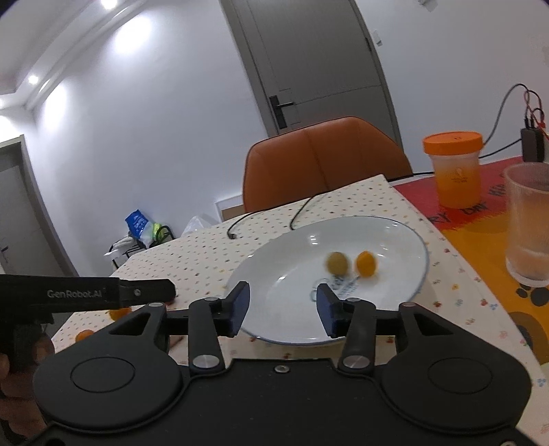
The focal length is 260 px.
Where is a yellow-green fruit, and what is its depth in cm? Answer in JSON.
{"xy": [337, 262], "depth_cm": 27.1}
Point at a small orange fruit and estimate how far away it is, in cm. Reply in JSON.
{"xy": [366, 263], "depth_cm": 25.3}
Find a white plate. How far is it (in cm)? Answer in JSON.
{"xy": [292, 271], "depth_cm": 31.0}
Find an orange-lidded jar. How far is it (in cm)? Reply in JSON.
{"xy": [453, 168], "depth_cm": 30.2}
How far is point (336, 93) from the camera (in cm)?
151.0
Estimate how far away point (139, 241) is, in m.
1.842
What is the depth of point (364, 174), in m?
0.688
